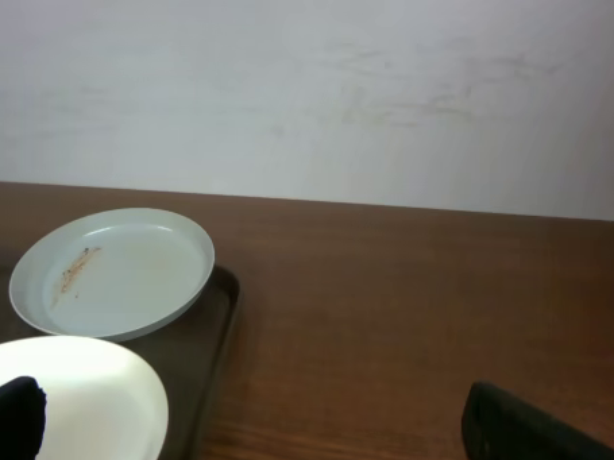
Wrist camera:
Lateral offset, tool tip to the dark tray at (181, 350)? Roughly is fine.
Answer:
That's 0.06 m to the left.
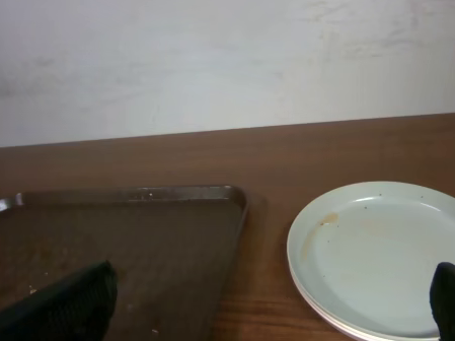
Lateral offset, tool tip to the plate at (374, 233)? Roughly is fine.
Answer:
That's 0.10 m to the right.
